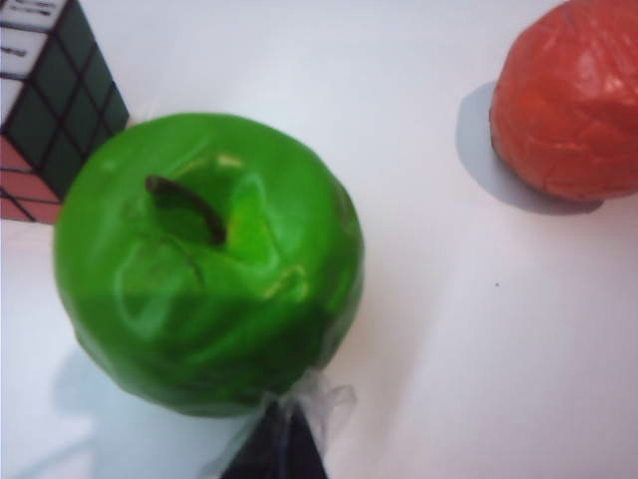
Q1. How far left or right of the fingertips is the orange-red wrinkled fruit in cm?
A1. 9 cm to the right

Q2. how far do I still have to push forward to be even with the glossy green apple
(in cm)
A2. approximately 2 cm

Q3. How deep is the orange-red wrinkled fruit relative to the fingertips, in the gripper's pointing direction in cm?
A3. approximately 8 cm

